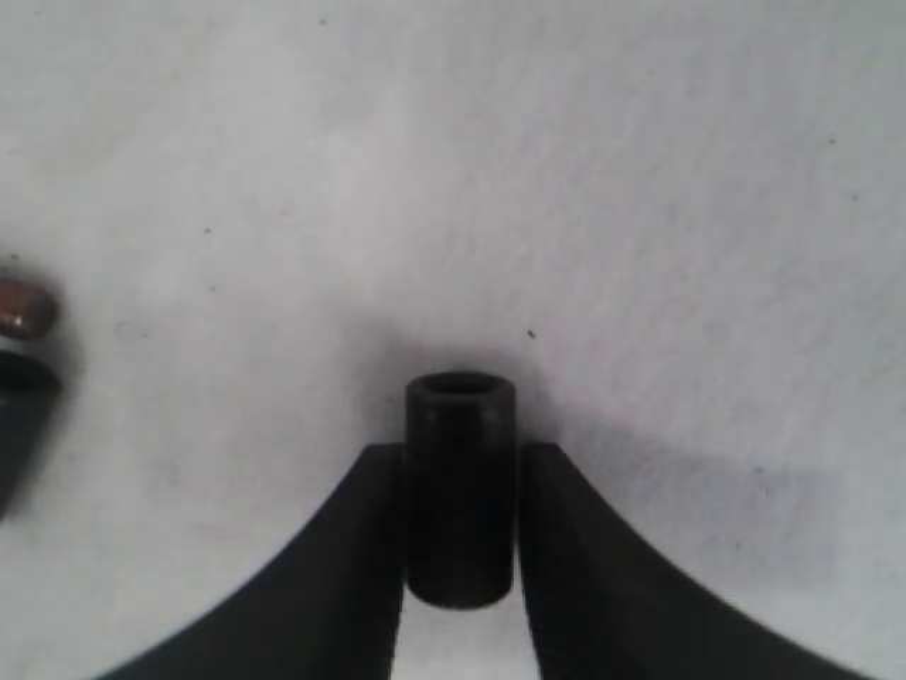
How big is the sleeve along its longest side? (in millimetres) About 36 millimetres
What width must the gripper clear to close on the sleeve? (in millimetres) About 16 millimetres
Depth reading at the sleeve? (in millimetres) About 103 millimetres
